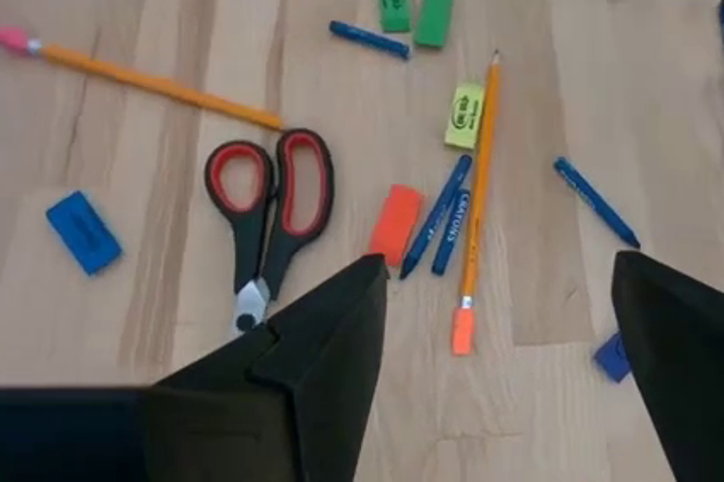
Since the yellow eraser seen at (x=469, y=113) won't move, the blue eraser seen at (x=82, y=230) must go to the right in the image to meet it.
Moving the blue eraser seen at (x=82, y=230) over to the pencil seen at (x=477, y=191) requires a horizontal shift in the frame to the right.
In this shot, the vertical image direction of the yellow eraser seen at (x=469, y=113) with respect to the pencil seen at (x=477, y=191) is up.
